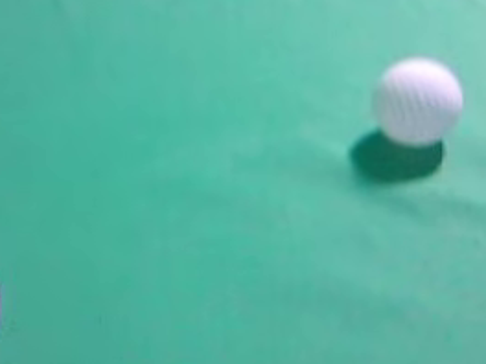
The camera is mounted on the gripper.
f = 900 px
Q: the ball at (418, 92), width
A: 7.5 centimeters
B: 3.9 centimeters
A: B: 3.9 centimeters
